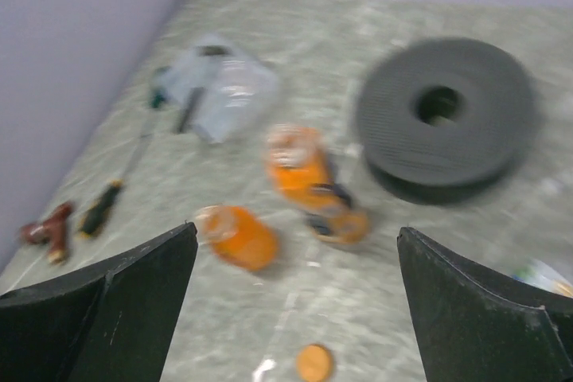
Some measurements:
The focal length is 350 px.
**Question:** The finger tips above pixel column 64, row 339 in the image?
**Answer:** Yes.

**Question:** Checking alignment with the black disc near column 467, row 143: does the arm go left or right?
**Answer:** Confirmed: right.

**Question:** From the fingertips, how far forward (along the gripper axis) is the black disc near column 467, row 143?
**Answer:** 0.190 m or so.

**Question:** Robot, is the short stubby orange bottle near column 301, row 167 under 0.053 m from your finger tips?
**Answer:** no

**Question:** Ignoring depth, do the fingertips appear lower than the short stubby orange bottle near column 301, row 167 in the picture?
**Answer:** Yes.

